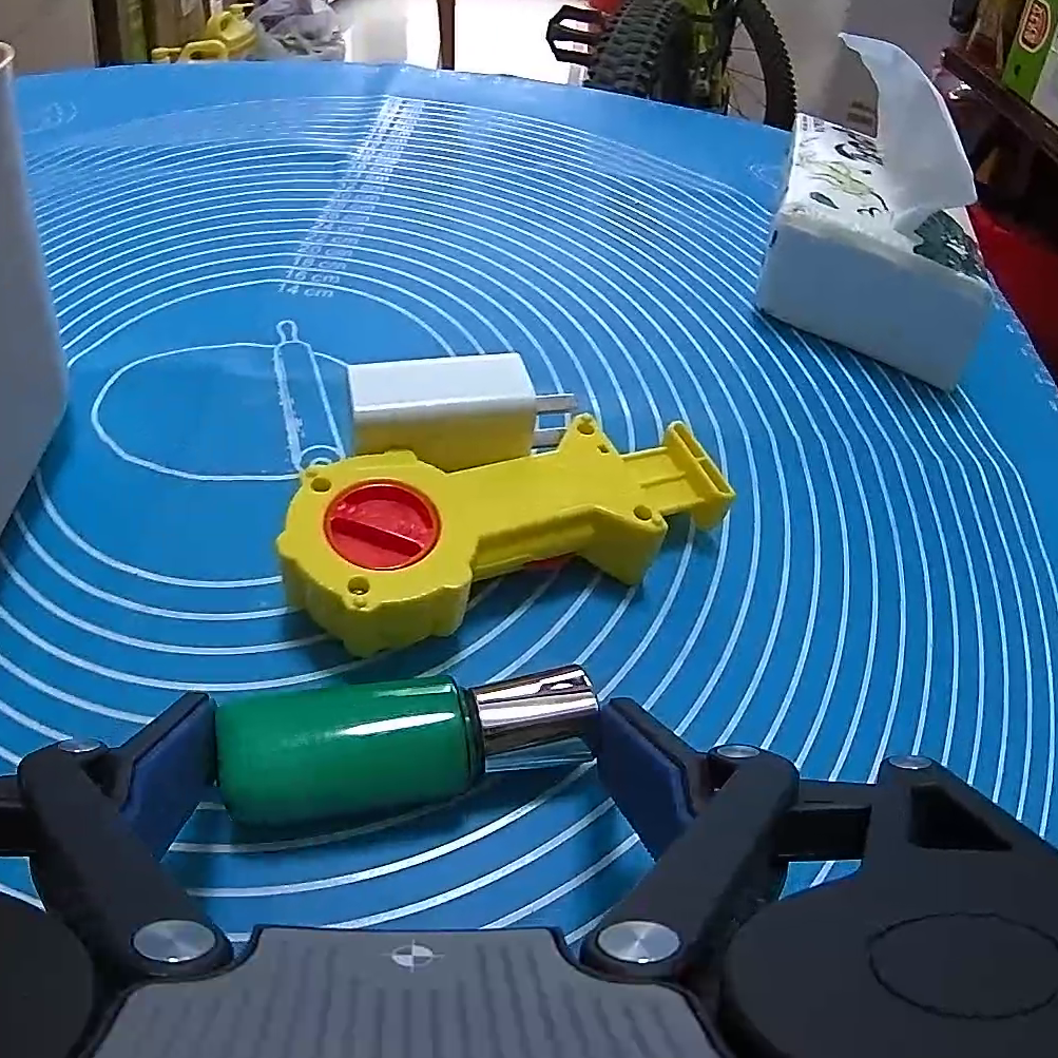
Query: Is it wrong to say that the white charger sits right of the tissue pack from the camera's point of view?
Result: yes
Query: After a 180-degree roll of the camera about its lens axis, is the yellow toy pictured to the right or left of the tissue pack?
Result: right
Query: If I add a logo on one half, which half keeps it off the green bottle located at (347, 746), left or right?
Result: right
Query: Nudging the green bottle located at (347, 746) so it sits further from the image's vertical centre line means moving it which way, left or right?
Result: left
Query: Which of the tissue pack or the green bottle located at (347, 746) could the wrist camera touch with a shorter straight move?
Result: the green bottle
